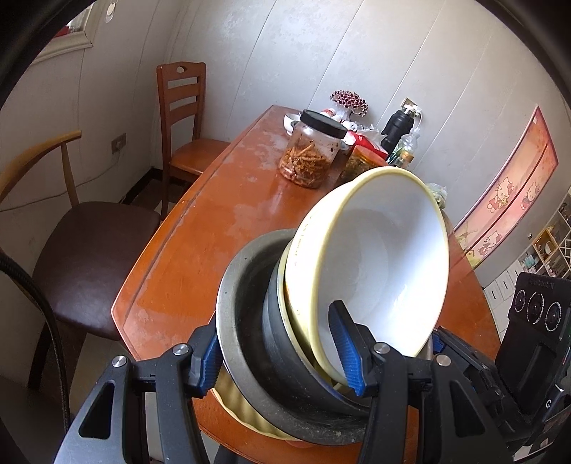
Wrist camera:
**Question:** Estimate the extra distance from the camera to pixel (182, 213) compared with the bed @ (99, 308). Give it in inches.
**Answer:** not visible

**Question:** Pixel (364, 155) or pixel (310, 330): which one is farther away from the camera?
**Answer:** pixel (364, 155)

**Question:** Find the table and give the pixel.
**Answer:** (215, 222)

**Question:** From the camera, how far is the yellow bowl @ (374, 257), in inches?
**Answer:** approx. 5.6 inches

